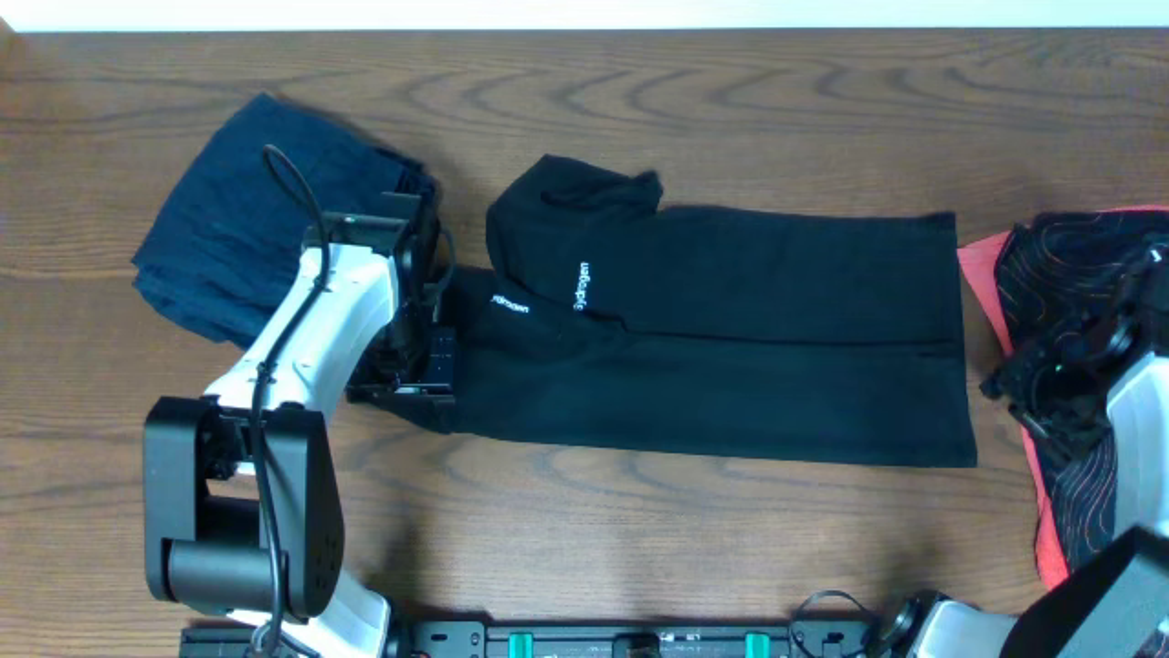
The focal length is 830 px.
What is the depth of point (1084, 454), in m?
0.73
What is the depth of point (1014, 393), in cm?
74.3
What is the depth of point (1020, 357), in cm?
75.0
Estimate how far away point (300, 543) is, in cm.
45.2
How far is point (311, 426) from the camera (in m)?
0.45
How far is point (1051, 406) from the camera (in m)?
0.71
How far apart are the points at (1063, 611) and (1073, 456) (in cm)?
33.1
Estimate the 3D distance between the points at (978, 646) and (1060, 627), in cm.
15.2
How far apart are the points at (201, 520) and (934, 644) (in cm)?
54.0
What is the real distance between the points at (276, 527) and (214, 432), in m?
0.07
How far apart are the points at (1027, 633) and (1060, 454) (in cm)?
33.2
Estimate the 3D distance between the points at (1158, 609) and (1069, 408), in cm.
31.3
